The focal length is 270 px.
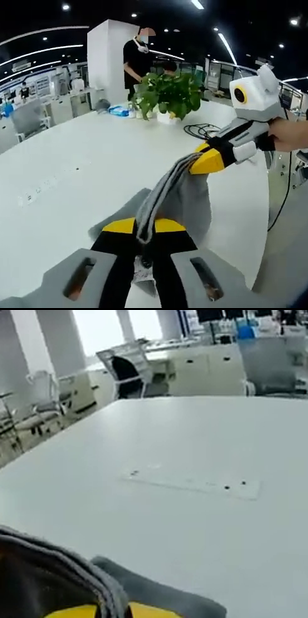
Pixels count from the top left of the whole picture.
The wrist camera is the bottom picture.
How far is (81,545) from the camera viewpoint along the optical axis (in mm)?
377

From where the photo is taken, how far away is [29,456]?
2.603ft

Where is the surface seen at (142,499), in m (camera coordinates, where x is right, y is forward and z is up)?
(-0.019, 0.463, -0.061)

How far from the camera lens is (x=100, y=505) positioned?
470 mm

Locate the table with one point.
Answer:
[294, 507]

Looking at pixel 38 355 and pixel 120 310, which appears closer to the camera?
pixel 38 355

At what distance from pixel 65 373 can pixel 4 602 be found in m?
4.571

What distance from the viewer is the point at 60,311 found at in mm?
3994

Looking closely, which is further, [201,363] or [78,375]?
[78,375]

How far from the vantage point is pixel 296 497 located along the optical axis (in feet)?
1.270

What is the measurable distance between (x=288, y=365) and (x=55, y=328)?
370.6 centimetres

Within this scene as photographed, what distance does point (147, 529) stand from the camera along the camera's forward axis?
389 mm

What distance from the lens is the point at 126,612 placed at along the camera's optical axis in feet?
0.332

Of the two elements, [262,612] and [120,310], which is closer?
[262,612]

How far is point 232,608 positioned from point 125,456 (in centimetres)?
45.6

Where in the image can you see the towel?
(55, 567)

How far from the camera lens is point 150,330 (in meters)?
6.463

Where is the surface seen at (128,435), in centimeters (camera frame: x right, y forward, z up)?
(-7.2, 77.3, 8.5)

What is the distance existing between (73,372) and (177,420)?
4.077m
